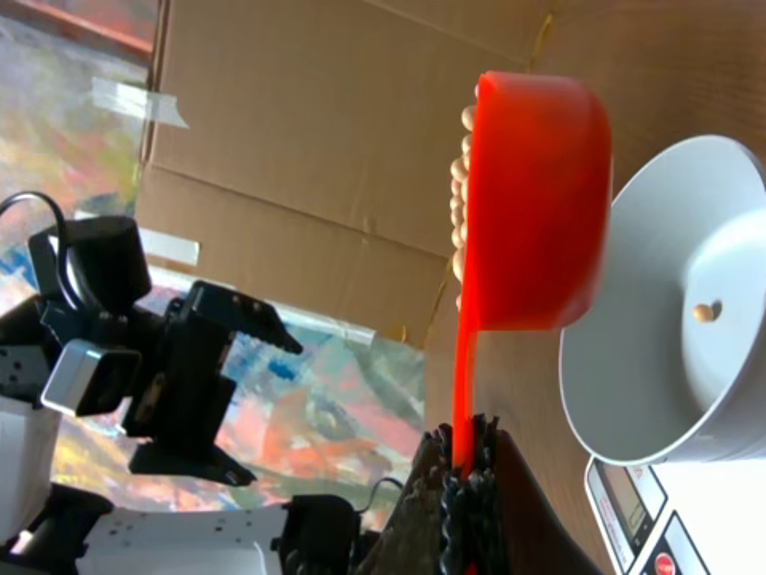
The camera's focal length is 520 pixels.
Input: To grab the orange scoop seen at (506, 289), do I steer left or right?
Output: right
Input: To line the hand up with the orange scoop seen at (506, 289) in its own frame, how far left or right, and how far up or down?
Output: right: 0.4 in, then up: 1.2 in
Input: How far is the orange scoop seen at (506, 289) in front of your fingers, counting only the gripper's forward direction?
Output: 0.6 in
